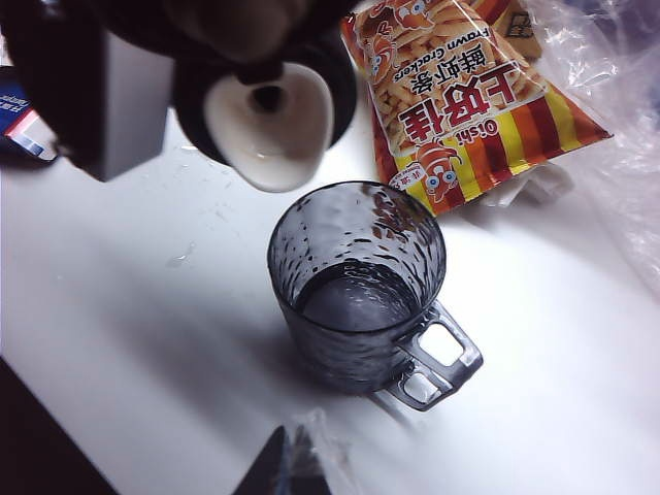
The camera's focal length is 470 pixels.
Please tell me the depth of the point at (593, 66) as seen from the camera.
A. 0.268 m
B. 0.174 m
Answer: A
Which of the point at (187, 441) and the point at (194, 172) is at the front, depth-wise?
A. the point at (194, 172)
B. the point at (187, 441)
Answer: B
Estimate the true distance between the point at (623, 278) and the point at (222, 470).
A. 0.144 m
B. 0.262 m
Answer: B
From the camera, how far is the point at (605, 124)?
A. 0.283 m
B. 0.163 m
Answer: A
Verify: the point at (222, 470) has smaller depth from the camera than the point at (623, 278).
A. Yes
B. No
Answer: A
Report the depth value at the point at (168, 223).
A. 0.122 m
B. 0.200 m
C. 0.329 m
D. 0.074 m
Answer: C
